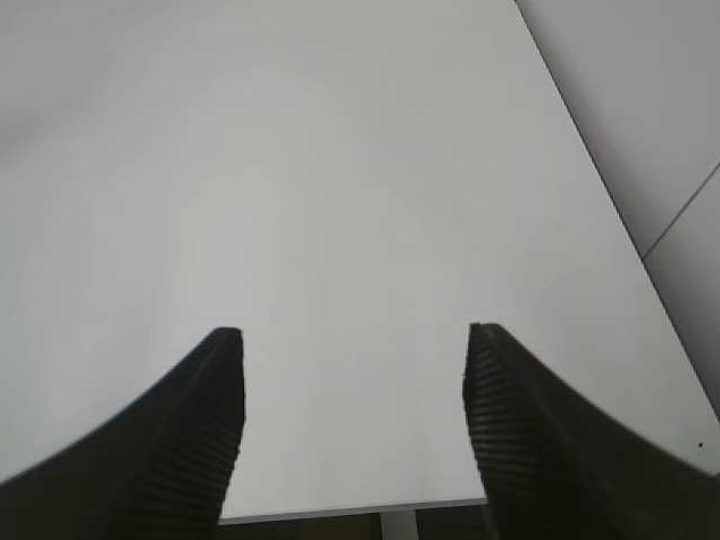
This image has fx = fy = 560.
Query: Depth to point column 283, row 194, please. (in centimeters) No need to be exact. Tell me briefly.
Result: The estimated depth of point column 283, row 194 from the camera is 46 centimeters.
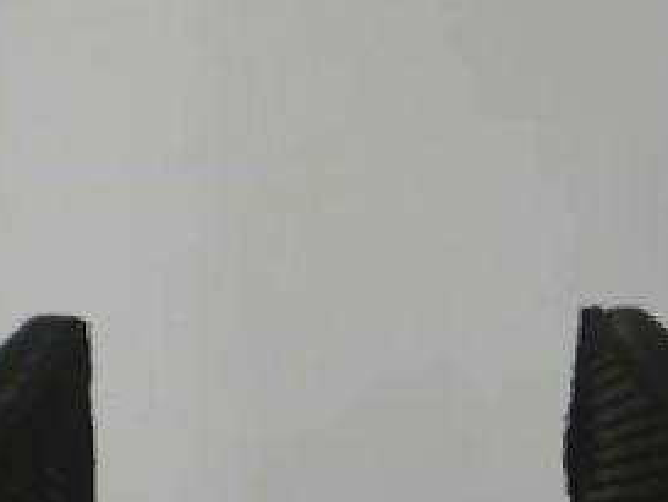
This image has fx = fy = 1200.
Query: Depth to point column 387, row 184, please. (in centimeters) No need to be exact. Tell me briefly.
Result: The estimated depth of point column 387, row 184 from the camera is 43 centimeters.
